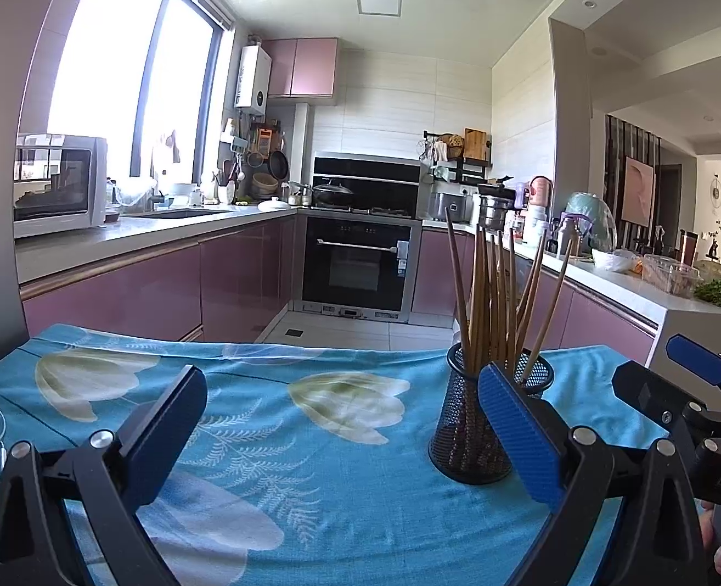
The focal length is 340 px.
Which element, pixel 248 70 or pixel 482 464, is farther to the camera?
pixel 248 70

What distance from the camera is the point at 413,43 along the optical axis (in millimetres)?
2272

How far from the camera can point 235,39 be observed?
1.919 meters

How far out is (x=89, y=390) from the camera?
0.852 feet

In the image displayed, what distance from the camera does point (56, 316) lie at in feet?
1.503

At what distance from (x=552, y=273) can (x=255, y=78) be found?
245.9 cm

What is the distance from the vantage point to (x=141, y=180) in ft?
4.186

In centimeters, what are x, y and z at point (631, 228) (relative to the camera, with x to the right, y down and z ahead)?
(309.5, -65.4, 286.4)

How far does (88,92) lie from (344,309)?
224.5cm

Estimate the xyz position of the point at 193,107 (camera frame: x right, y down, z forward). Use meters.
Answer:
(-1.185, -1.317, 1.935)

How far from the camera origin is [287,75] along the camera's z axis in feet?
7.872

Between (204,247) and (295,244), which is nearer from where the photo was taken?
(204,247)

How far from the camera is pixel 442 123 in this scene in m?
2.710

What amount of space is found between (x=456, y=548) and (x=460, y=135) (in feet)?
10.238

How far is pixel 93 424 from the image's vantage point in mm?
218

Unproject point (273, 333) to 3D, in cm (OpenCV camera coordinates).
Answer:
(-58.1, 27.3, 221.1)

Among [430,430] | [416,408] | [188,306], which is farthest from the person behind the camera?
[188,306]

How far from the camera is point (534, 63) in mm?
1642

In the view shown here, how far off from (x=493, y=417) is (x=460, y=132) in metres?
3.133

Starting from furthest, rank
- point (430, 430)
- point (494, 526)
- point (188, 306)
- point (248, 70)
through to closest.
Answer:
point (248, 70) → point (188, 306) → point (430, 430) → point (494, 526)

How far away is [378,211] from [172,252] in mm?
1890

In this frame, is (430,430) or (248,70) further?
(248,70)

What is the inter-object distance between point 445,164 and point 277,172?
1485 mm
